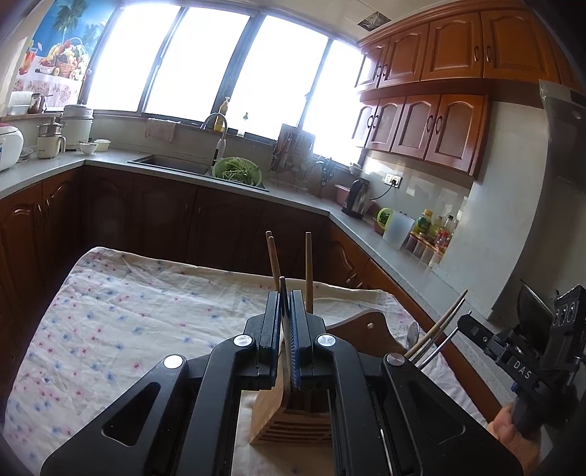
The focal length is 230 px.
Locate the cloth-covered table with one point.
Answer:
(128,322)

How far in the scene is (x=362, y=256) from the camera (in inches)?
35.58

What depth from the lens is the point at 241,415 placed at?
0.21 meters

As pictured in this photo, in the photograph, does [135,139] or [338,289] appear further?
[135,139]

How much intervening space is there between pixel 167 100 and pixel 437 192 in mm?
2056

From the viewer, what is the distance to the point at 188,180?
1.01 metres

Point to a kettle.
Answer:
(357, 200)

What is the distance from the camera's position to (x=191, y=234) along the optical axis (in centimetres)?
113.5

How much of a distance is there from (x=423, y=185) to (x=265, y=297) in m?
1.32

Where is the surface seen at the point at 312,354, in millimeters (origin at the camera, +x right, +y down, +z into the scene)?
(12, 43, 77)

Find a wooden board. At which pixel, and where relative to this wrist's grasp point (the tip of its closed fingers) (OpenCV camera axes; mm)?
(366, 330), offset (79, 48, 56)

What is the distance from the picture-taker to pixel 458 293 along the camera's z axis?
0.70 meters

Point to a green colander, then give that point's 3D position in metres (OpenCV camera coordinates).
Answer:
(237, 172), at (-0.267, -0.409, 1.306)

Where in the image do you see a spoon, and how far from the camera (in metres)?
(412,334), 0.205 metres

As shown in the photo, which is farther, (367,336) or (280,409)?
(367,336)

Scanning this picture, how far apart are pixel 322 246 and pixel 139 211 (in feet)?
3.34

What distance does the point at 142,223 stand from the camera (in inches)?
41.20

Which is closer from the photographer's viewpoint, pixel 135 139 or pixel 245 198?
pixel 245 198

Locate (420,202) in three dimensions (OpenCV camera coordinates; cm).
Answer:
(88.5, -24.1, 123.7)

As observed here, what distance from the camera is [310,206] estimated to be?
3.954 ft

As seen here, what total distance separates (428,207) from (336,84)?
1314 millimetres

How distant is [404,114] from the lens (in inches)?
42.00

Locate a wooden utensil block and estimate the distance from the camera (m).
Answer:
[289,421], 0.143 m
